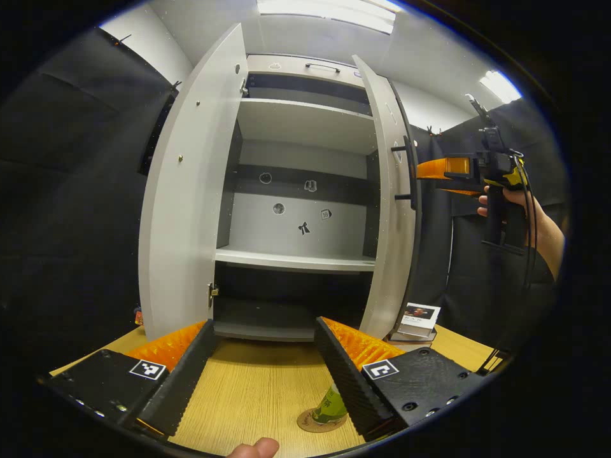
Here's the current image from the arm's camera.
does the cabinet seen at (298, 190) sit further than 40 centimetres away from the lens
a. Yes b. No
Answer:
a. Yes
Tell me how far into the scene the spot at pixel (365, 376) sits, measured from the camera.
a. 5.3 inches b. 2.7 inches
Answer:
b. 2.7 inches
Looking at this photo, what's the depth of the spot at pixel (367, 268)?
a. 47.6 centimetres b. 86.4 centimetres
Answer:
a. 47.6 centimetres
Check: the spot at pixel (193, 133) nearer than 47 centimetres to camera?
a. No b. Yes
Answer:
b. Yes
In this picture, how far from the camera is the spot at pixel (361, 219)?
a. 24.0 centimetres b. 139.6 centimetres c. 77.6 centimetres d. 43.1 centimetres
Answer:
c. 77.6 centimetres
